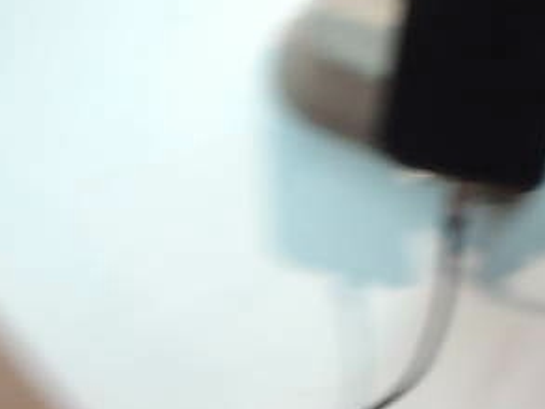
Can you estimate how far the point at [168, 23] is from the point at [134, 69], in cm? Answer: 4.2
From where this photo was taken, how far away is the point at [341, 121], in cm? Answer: 52.0
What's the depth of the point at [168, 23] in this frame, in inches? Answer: 21.4
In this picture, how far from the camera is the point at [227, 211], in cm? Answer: 49.2
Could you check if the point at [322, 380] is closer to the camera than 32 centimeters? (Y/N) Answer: N.
